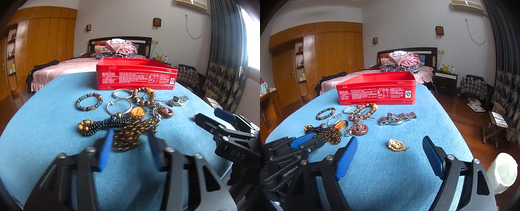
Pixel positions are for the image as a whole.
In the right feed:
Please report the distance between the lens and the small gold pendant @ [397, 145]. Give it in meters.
0.140 m
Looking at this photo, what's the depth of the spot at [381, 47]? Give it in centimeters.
283.6 cm
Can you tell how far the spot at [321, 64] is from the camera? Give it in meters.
2.374 m
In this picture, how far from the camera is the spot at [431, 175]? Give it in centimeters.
9.3 cm
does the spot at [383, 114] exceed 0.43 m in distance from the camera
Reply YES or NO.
NO
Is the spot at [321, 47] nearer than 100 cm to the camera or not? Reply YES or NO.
NO
